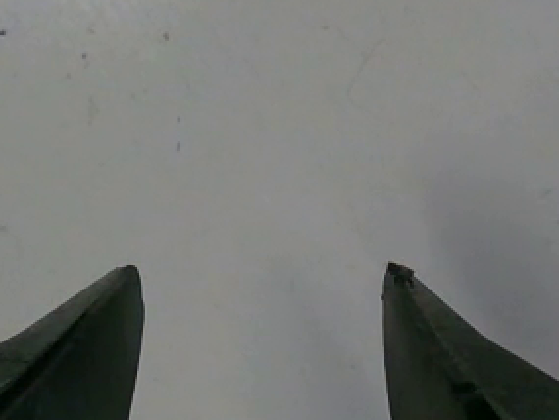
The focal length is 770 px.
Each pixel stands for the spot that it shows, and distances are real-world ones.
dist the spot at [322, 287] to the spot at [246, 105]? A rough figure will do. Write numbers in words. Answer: three inches
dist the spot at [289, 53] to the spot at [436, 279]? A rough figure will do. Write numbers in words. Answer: four inches
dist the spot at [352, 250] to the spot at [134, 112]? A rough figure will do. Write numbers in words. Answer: four inches
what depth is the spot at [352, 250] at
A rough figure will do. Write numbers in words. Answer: eleven inches
